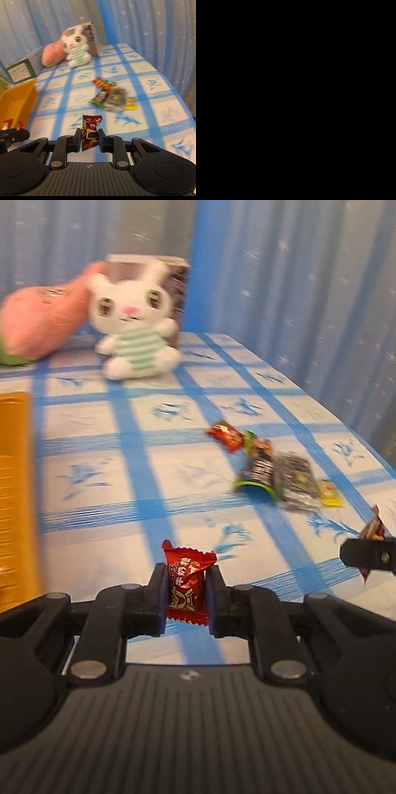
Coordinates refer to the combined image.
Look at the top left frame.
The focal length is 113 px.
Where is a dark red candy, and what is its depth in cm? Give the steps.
Pixel: (90, 132)
Edges: (91, 148), (92, 115)
Span in the image = √((92 − 91)² + (148 − 115)²) = 33 px
Actual span ≈ 4.1 cm
Distance from the camera = focal length × actual span ÷ span in the image = 113 × 4.1 ÷ 33 = 14.0 cm
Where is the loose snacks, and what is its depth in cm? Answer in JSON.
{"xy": [112, 94], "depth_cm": 29.7}
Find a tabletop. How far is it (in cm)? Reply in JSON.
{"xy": [150, 105], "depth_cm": 26.2}
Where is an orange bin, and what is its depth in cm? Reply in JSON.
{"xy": [14, 102], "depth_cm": 45.4}
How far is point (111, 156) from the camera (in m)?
0.204
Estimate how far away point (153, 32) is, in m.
0.518
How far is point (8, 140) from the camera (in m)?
0.138
